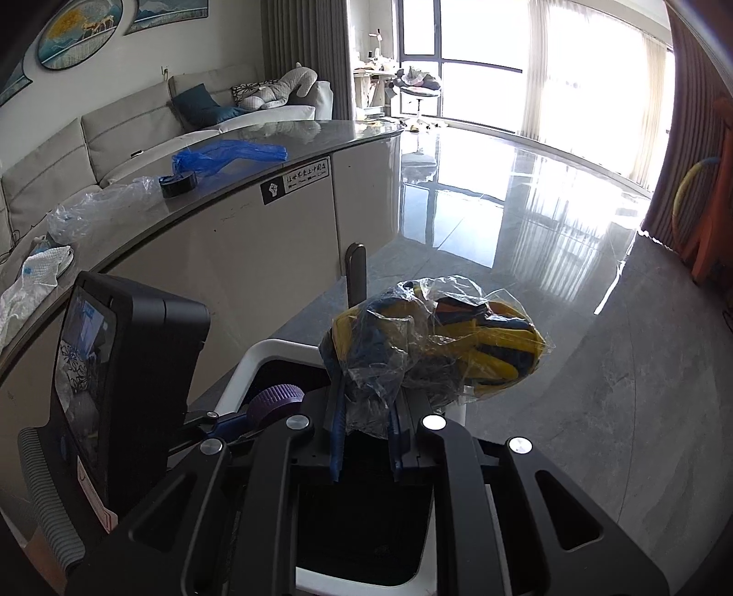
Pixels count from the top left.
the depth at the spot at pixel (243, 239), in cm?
32.8 cm
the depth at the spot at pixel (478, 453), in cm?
6.8 cm
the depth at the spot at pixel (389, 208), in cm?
57.6 cm
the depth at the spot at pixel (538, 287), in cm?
75.1 cm
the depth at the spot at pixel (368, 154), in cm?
44.3 cm
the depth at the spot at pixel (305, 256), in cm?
43.7 cm
